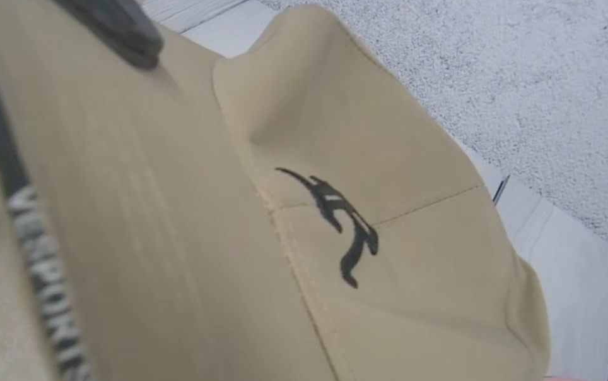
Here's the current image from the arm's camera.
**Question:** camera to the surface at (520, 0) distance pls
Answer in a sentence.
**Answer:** The surface at (520, 0) sits 45.8 cm from the camera.

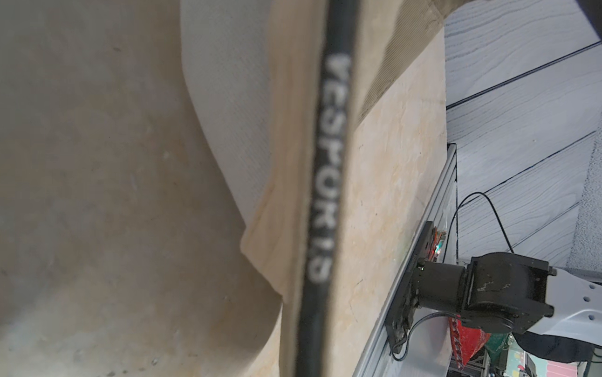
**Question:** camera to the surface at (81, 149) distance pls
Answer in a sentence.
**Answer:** The surface at (81, 149) sits 10.5 cm from the camera.

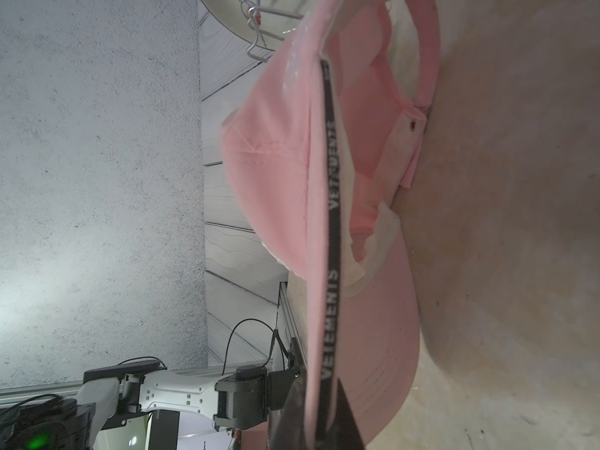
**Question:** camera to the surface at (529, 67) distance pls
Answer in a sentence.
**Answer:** The surface at (529, 67) sits 12.5 cm from the camera.

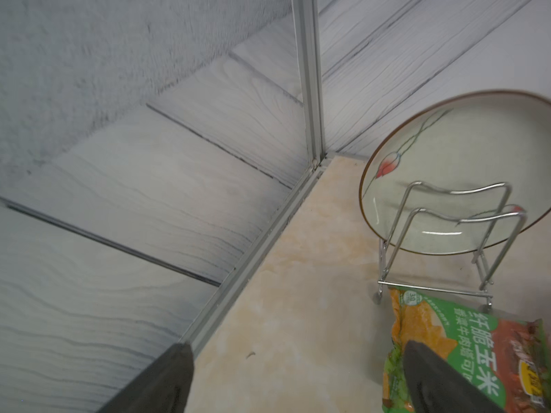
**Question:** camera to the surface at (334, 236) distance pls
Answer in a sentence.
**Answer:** The surface at (334, 236) sits 35.2 cm from the camera.

